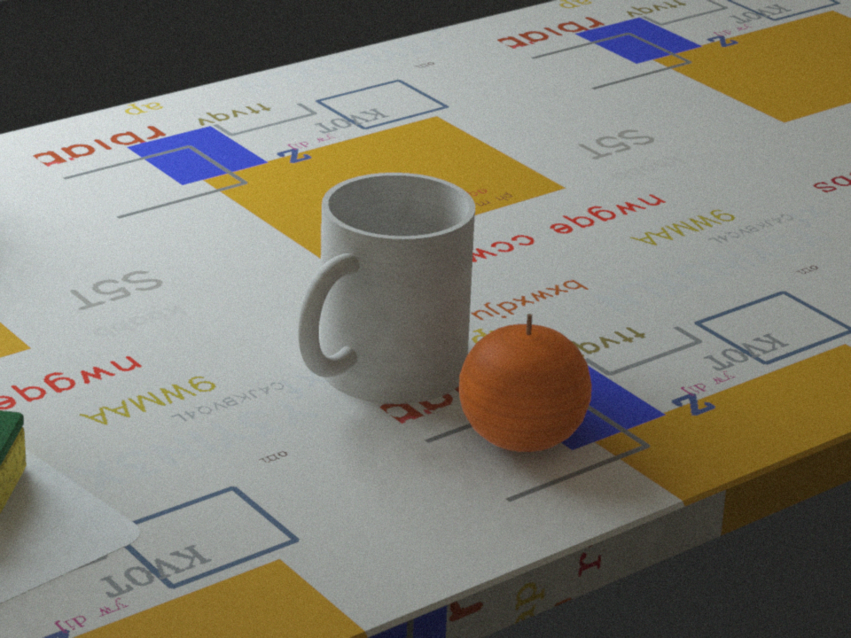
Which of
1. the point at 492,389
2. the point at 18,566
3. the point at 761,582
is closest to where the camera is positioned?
the point at 18,566

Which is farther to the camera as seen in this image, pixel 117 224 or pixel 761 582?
pixel 761 582

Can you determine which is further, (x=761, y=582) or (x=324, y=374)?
(x=761, y=582)

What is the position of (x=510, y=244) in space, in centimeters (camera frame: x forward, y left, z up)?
(127.4, -4.7, 4.2)

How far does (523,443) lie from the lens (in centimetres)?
106.0

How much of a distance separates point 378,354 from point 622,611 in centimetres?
127.7

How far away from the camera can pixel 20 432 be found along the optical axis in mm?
1038

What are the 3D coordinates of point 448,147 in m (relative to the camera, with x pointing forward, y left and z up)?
(1.387, -0.014, 0.104)

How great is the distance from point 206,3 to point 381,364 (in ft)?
9.12

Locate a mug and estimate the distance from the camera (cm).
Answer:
[391, 288], 108.6 cm

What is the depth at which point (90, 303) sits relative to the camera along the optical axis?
119.6cm

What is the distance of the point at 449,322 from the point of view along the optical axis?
110.7 centimetres

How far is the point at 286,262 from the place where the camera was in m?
1.25

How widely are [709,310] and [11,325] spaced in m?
0.36

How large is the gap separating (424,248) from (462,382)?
6.6 centimetres

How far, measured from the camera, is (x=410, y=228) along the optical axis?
1.15m

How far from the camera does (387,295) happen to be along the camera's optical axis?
1.09 meters

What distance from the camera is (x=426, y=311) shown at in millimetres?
1095
